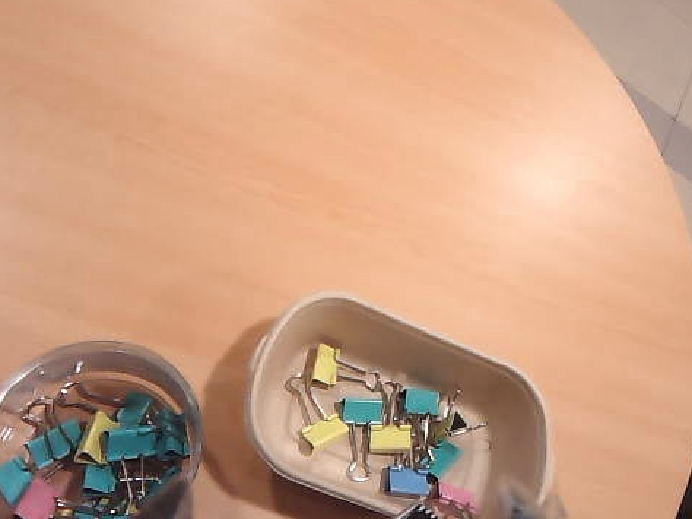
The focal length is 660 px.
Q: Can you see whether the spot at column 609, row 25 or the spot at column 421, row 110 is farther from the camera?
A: I think the spot at column 609, row 25.
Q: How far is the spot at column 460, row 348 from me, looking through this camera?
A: Its depth is about 41.8 cm.
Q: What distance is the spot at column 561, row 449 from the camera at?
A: Around 46.4 cm.
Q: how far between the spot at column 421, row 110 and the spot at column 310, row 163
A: 12.4 cm or so.
